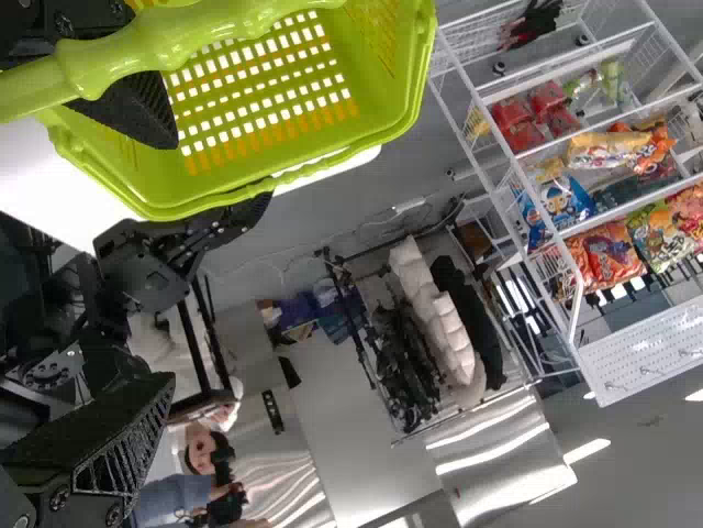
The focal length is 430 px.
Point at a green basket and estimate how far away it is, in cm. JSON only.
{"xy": [303, 96], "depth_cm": 39.8}
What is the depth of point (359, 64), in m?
0.397
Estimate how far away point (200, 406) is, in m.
1.578
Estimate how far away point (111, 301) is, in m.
0.389
